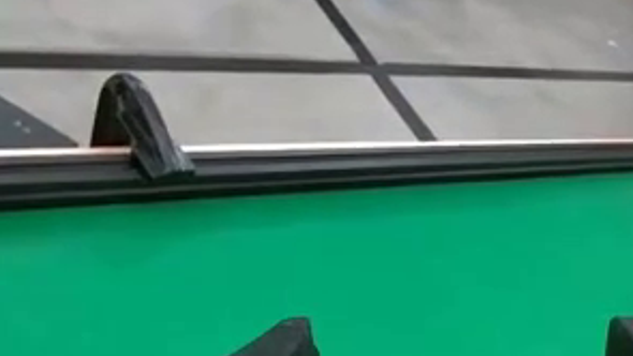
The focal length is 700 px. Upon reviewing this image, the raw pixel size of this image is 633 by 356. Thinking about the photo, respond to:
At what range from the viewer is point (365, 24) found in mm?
1529

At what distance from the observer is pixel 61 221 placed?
0.299 metres

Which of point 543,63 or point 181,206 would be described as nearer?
point 181,206

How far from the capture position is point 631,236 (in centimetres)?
45.3

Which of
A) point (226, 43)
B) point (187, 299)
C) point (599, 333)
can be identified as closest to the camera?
point (187, 299)

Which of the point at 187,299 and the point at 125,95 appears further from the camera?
the point at 125,95

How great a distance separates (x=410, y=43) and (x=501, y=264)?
3.974 ft

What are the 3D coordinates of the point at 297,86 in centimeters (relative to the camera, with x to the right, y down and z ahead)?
(-3.0, -16.1, 127.0)

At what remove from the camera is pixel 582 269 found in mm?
407

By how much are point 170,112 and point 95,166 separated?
80.7cm

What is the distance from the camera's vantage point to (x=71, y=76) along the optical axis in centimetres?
108.0

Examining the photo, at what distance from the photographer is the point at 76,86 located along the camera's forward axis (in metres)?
1.068

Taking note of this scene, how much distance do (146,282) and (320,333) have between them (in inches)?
2.99

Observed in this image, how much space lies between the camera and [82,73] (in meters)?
1.092

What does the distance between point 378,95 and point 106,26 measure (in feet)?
1.604

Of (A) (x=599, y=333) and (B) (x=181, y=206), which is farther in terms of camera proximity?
(A) (x=599, y=333)

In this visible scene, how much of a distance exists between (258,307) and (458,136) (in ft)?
3.608

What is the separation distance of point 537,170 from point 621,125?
1324 mm

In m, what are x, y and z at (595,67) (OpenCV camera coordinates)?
(0.756, -0.300, 1.833)

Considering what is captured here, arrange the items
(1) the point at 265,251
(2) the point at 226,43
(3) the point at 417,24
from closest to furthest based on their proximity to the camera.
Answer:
(1) the point at 265,251, (2) the point at 226,43, (3) the point at 417,24

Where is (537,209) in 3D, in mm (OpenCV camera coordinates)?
(143, 20, 437)

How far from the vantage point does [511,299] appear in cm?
36.5

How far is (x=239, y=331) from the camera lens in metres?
0.288
